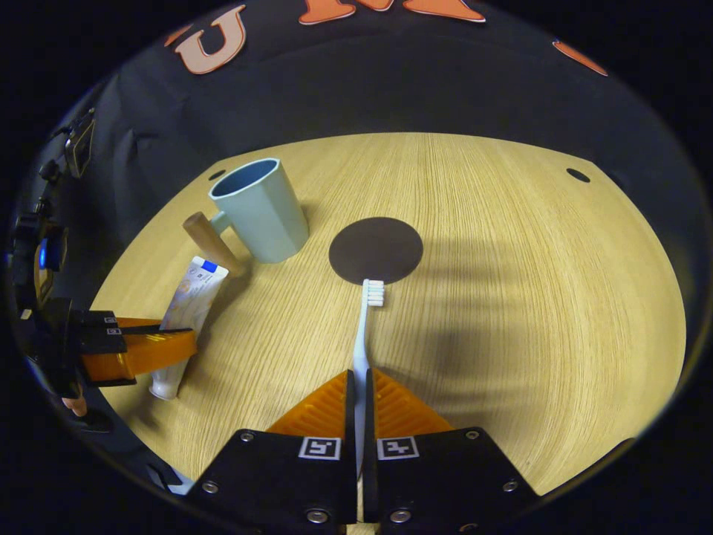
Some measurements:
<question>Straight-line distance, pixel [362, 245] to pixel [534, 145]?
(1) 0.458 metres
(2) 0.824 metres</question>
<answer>1</answer>
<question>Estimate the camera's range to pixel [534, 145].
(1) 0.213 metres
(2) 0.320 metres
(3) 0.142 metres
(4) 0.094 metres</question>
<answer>2</answer>
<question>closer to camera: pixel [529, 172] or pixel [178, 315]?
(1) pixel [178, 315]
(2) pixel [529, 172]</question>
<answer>1</answer>
